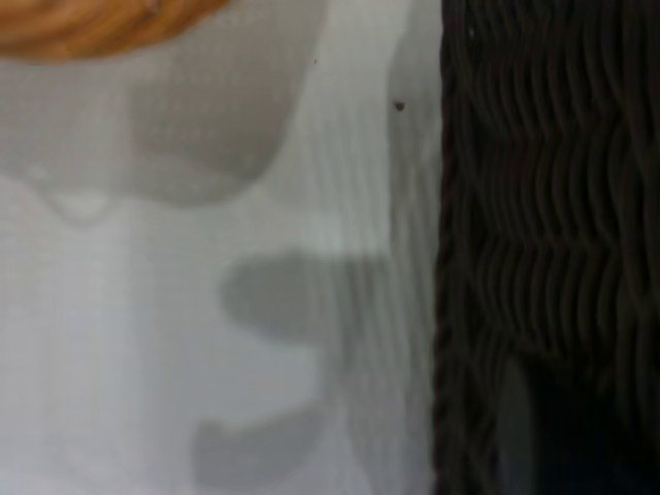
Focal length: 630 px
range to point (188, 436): 24 centimetres
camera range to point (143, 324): 25 centimetres
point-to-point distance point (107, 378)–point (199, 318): 4 centimetres
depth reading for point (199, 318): 25 centimetres
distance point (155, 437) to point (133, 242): 8 centimetres
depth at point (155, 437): 24 centimetres
